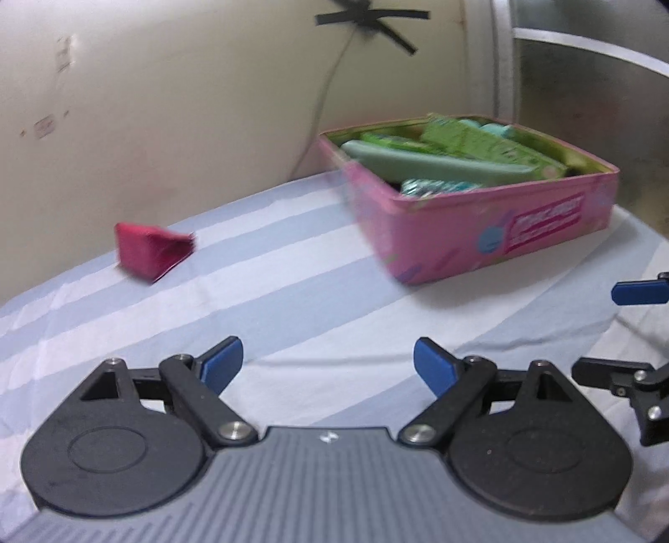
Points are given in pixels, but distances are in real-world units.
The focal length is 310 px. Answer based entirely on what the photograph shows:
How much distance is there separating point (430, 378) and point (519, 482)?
0.258 ft

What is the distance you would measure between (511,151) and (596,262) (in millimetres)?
182

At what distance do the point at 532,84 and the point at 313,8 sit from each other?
443mm

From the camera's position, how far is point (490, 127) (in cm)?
39.7

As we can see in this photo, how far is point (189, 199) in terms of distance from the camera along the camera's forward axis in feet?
1.378

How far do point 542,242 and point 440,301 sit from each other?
12.1 cm

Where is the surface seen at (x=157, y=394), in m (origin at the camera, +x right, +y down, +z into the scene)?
(-0.055, 0.040, 0.085)

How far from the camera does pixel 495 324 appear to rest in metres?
0.195

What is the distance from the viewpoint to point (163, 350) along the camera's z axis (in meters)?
0.215

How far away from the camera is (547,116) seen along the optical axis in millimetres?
452

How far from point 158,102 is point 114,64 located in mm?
92

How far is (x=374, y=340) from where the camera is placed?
20.2cm

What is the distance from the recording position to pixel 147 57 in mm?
287

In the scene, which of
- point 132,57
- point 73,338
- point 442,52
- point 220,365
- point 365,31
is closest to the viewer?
point 220,365

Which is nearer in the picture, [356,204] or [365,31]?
[356,204]

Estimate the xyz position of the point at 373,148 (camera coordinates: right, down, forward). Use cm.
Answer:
(4.5, -12.2, 29.5)

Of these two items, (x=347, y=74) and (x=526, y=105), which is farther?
(x=526, y=105)

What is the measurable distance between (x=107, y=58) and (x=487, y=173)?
1.560ft

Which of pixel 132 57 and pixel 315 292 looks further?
pixel 132 57

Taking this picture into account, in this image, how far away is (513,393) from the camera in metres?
0.085

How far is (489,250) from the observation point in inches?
8.79

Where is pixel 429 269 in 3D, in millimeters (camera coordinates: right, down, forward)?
(74, -1, 223)

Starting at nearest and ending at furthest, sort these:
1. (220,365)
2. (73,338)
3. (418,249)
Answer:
(220,365), (418,249), (73,338)
